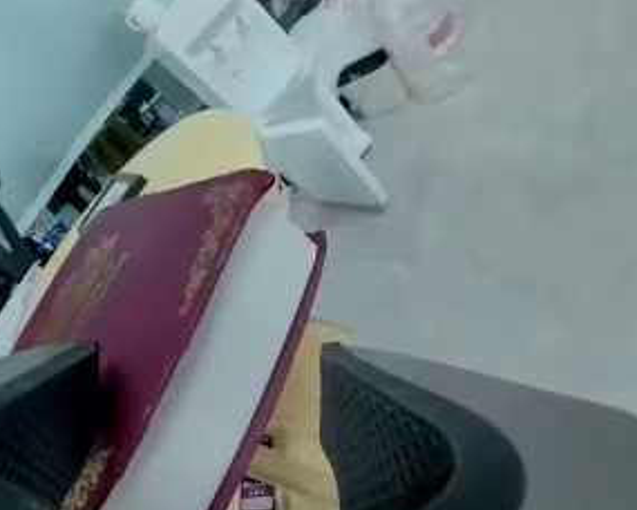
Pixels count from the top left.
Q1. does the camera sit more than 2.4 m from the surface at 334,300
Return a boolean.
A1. false

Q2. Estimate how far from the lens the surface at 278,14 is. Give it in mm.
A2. 1571 mm

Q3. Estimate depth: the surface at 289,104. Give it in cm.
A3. 101.3 cm

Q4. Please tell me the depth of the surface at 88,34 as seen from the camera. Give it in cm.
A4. 100.4 cm

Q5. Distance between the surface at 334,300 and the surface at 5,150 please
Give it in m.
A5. 1.499 m

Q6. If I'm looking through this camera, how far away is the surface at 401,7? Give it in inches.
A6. 35.4 in

